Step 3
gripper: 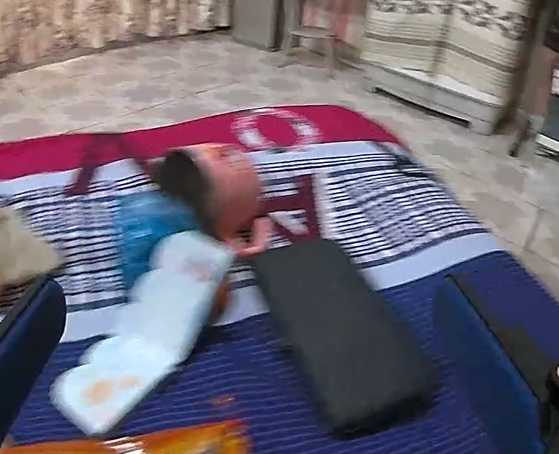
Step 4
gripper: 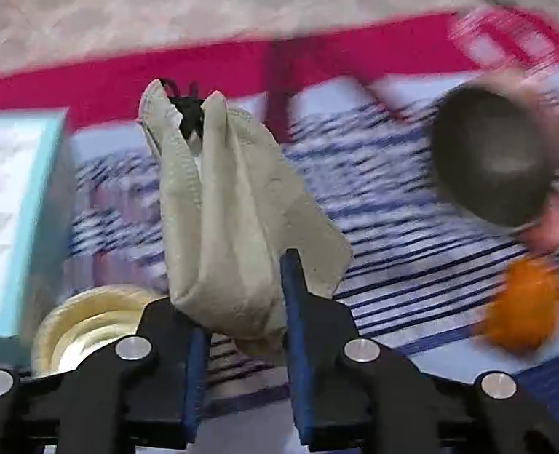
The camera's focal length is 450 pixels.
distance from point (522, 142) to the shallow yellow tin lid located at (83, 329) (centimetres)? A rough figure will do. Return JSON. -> {"answer_cm": 21}
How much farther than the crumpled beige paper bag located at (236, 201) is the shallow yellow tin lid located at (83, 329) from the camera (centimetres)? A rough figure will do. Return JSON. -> {"answer_cm": 5}
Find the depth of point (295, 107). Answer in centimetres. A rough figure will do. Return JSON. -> {"answer_cm": 26}
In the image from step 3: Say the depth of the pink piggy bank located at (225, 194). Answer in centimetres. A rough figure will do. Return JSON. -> {"answer_cm": 32}
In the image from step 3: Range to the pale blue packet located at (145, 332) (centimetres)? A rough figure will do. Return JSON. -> {"answer_cm": 27}
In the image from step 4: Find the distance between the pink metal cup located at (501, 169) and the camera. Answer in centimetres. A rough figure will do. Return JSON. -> {"answer_cm": 21}
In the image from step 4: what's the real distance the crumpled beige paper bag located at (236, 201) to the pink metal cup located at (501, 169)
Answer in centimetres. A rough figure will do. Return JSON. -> {"answer_cm": 17}
